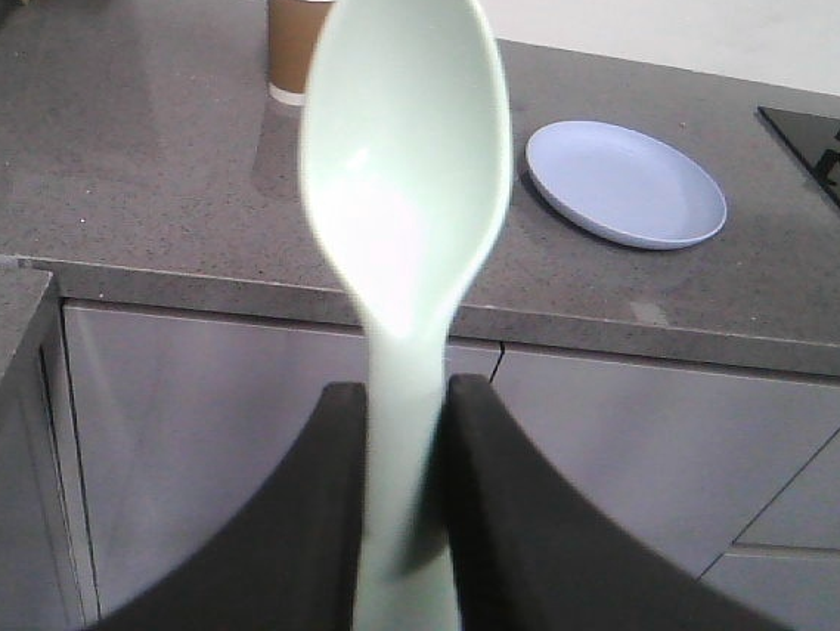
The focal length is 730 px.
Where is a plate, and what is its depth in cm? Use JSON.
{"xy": [626, 186], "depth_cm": 83.6}
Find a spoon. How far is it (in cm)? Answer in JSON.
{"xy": [406, 154], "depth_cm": 13.9}
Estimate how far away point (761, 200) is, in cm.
88.7
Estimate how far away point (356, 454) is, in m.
0.095
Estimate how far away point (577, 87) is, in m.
1.036
